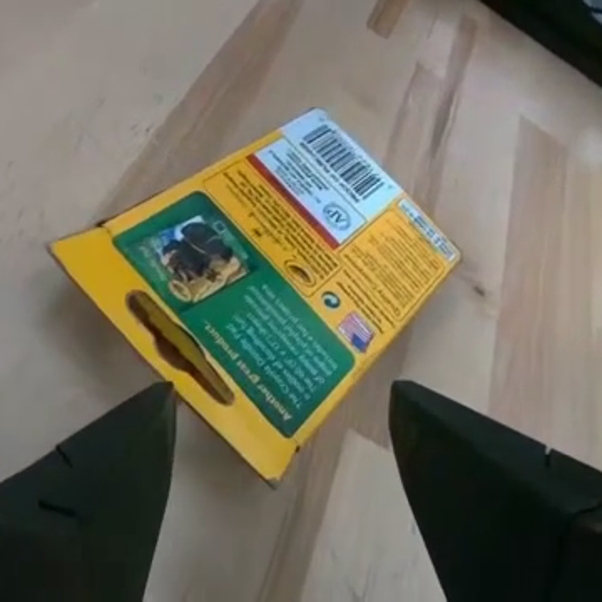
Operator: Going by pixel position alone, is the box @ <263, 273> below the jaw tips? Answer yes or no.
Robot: No.
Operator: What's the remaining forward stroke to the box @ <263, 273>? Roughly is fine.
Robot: Along where the gripper points, the separation between its tips and the box @ <263, 273> is 3 centimeters.
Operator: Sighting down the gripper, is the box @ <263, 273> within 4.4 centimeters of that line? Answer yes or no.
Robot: yes
